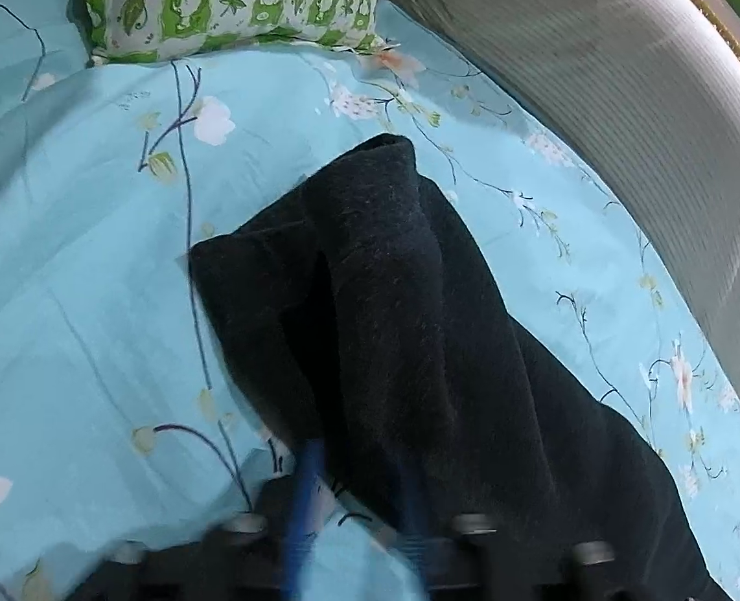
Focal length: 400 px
Question: Of the spot at (599, 348) and the spot at (420, 342), which lies nearer to the camera?
Answer: The spot at (420, 342).

Question: Measured from the camera, is the spot at (242, 148) farther than the spot at (29, 293)?
Answer: Yes.

Question: As seen in the photo, which lies farther from the camera: the spot at (43, 138) or the spot at (555, 171)?
Answer: The spot at (555, 171).

